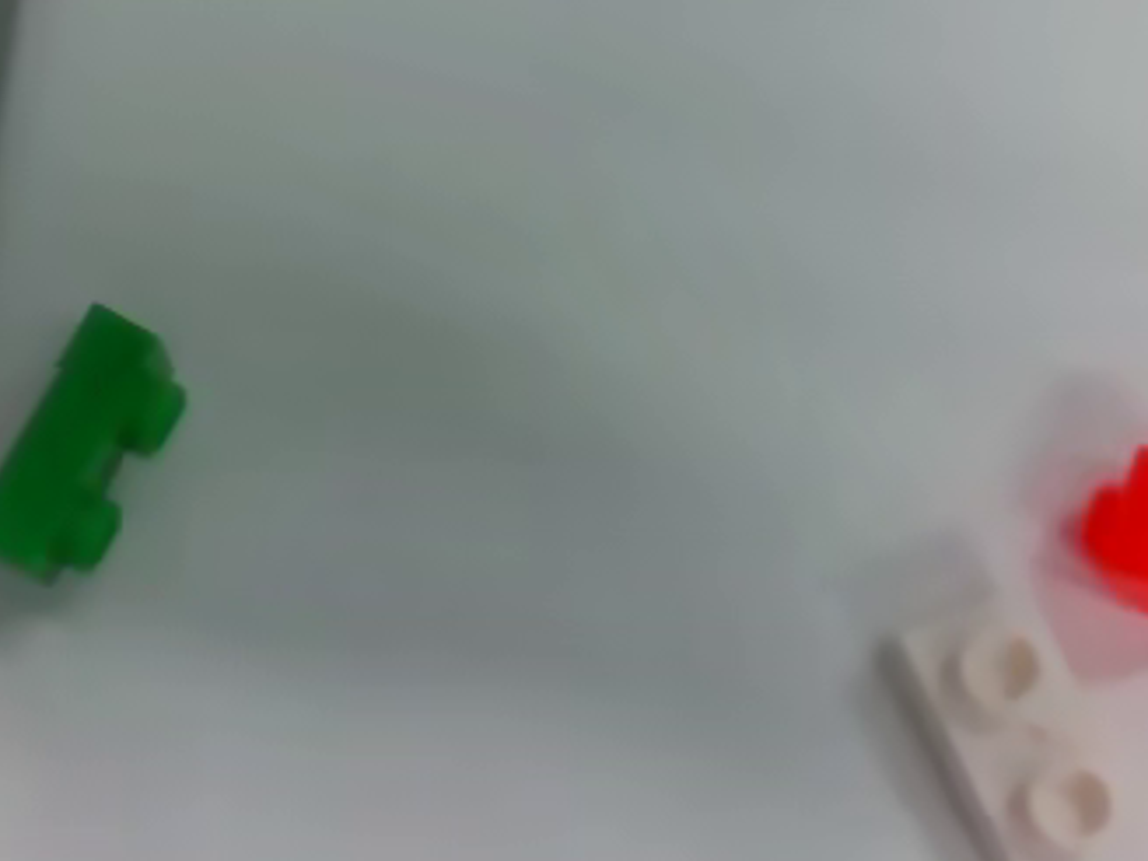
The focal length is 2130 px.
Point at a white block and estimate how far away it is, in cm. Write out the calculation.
Pixel: (988, 687)
Endpoints: (949, 780), (1087, 711)
Size in the image = √((1087 - 949)² + (780 - 711)²) = 154 px
Real size ≈ 1.7 cm
Distance = focal length × real size / size in the image = 2130 × 1.7 / 154 = 23.5 cm
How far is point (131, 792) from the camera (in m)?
0.253
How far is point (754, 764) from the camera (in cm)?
24.8
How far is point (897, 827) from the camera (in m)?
0.245
